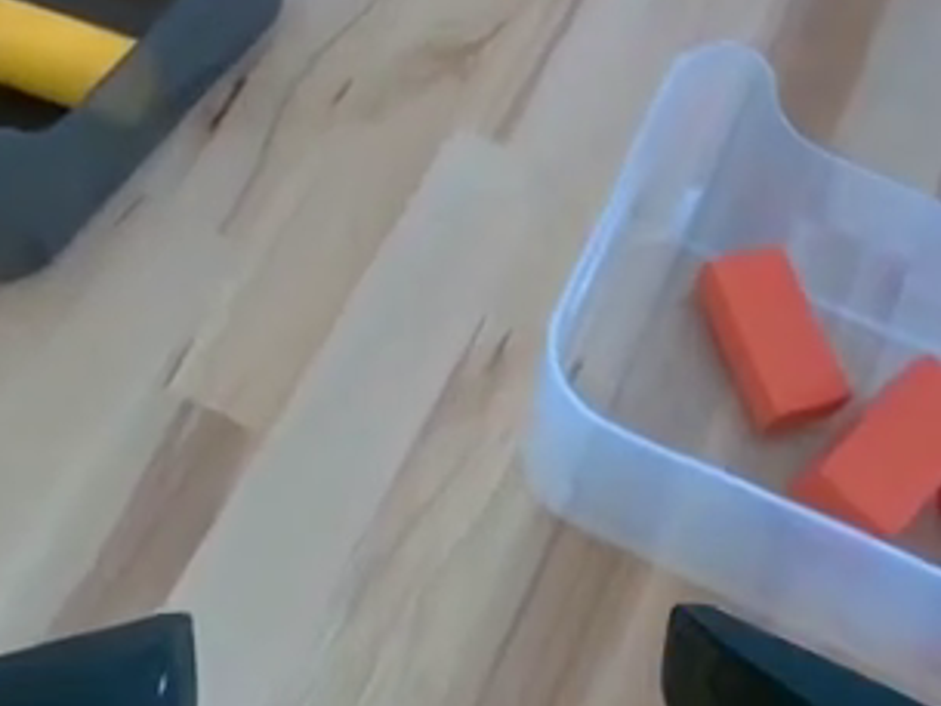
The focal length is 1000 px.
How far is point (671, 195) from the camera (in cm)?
37.4
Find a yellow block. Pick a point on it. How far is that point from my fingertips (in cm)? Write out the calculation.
Where the fingertips would meet: at (432, 657), depth ≈ 11.0 cm
Yellow block: at (44, 53), depth ≈ 34.8 cm
Ahead = object depth - fingertip depth = 34.8 - 11.0 = 23.8 cm
Right of the fingertips ≈ -11.3 cm
Down from the fingertips ≈ -16.9 cm
Straight-line distance = √(ahead² + right² + down²) = √(23.8² + (-11.3)² + (-16.9)²) = 31.3 cm
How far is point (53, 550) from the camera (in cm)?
31.6
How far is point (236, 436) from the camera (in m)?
0.333
